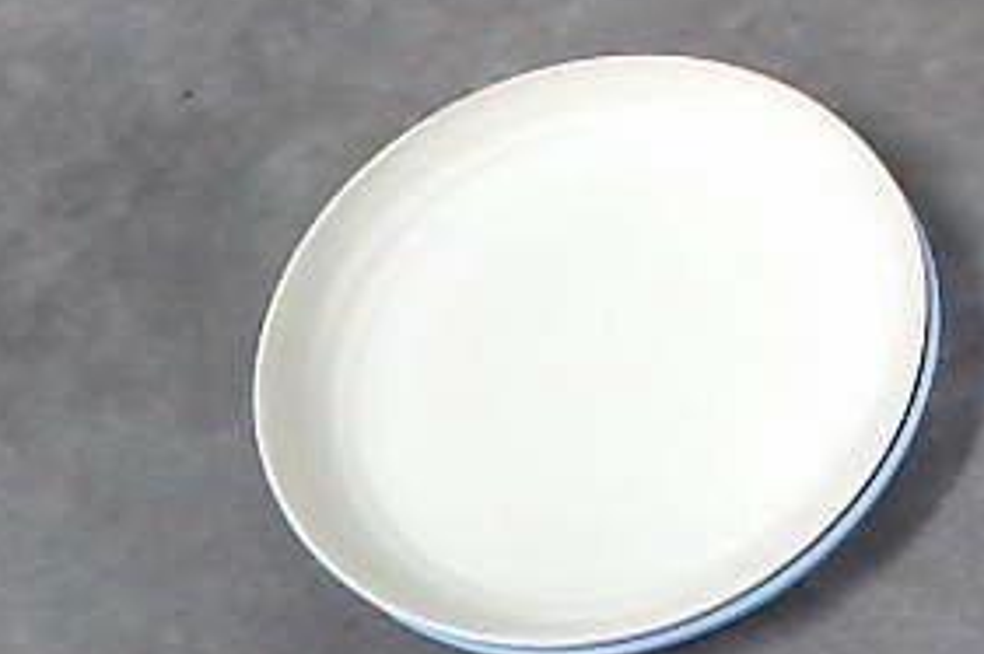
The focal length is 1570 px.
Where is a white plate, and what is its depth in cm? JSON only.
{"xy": [600, 340], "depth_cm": 48.5}
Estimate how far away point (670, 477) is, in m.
0.452
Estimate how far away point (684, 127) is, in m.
0.506
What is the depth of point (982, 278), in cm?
47.0
